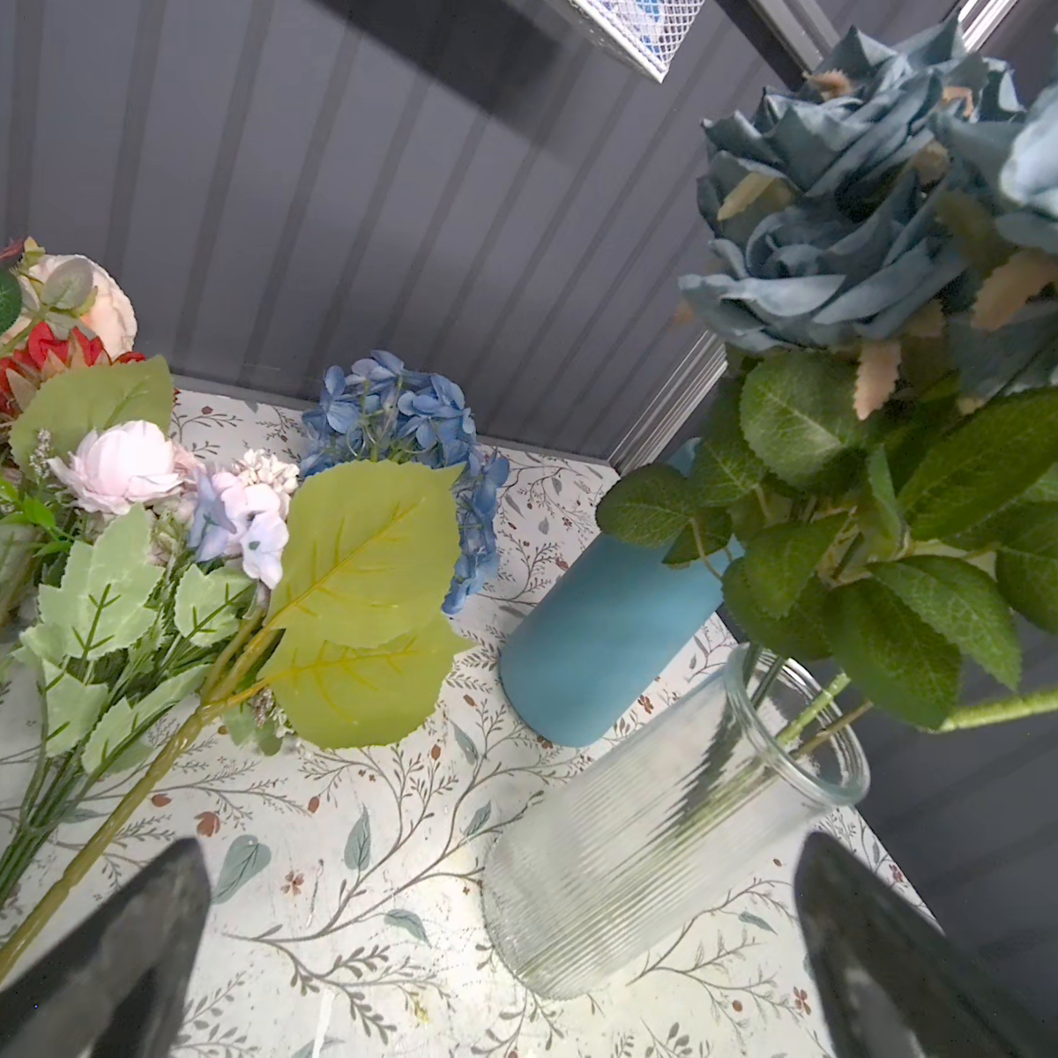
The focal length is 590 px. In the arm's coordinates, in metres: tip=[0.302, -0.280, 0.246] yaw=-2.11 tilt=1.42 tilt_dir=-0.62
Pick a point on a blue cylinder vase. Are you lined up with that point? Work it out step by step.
Blue cylinder vase: pixel (613, 622)
Spot straight below the gripper: below the picture
Offset right in the picture ≈ 0.148 m
Offset up in the picture ≈ 0.222 m
Picture right, in the arm's axes = (cos(yaw), sin(yaw)) = (cos(-2.11), sin(-2.11)) = (-0.513, -0.858)
Picture up, in the arm's axes = (-sin(yaw), cos(yaw)) = (0.858, -0.513)
Move = offset right × picture right + offset up × picture up = 0.148 × (-0.513, -0.858) + 0.222 × (0.858, -0.513) = (0.115, -0.241) m
Goal = tip + move = (0.302, -0.280) + (0.115, -0.241) = (0.417, -0.521) m
Length of the move = √(0.115² + (-0.241)²) = 0.267 m
Lined up (within 0.02 m)? 0.267 ≥ 0.02, so no
